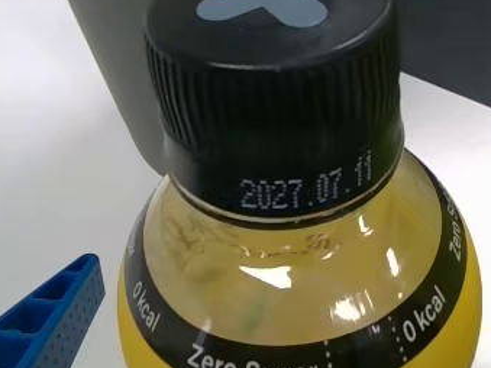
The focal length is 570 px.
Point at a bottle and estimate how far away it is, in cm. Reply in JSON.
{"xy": [306, 325], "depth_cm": 7.4}
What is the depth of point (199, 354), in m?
0.076
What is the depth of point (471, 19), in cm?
181.5
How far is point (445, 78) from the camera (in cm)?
158.0
